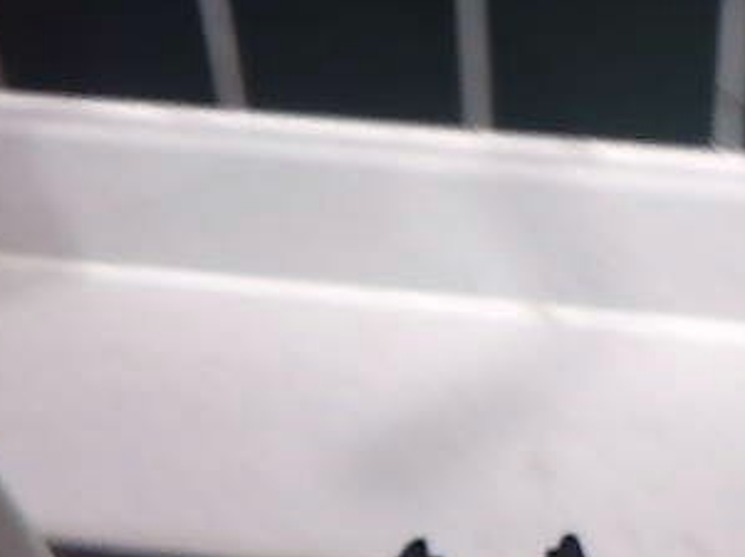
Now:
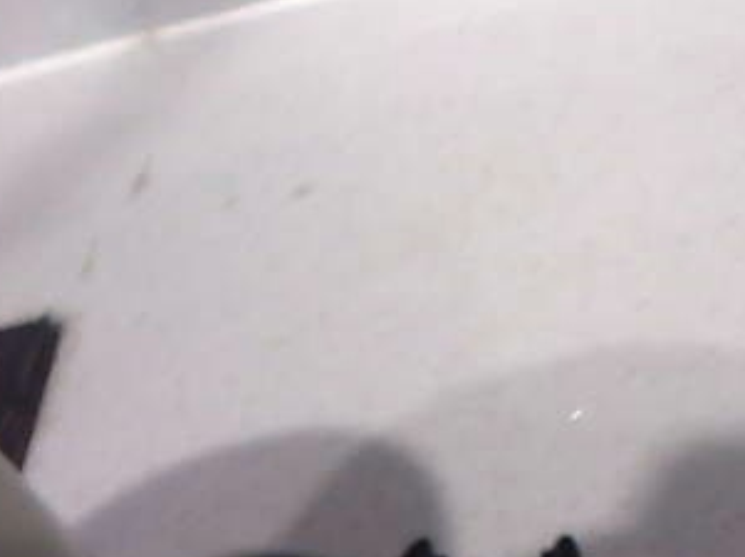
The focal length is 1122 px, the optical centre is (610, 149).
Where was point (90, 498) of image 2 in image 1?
out of view
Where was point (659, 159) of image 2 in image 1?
out of view
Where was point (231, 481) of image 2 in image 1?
out of view
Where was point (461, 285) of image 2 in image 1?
out of view
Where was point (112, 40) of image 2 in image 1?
[510, 301]
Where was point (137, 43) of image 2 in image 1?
[530, 311]
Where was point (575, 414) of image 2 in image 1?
out of view
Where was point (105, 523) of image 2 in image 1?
out of view
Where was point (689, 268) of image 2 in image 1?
out of view
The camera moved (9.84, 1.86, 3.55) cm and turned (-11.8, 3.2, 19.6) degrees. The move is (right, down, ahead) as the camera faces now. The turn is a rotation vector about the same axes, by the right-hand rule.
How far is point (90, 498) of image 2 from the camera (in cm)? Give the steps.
Match in image 1: out of view, so can't triangulate
Depth ≈ 21.6 cm
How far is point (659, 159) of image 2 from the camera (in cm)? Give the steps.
Match in image 1: out of view, so can't triangulate
Depth ≈ 25.0 cm
